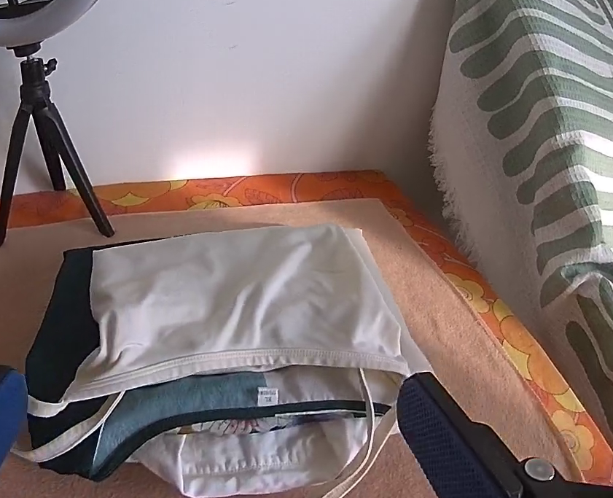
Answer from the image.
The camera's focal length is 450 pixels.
**depth of the point at <277, 289>**
Roughly 32.7cm.

**Tell which is farther away: the point at <270, 426> or the point at <520, 109>.**
The point at <520, 109>.

**I'd like the distance from the camera to the point at <387, 395>.**
Roughly 29.7cm.

**Distance of the point at <27, 450> from the lens?**
Roughly 24.3cm.

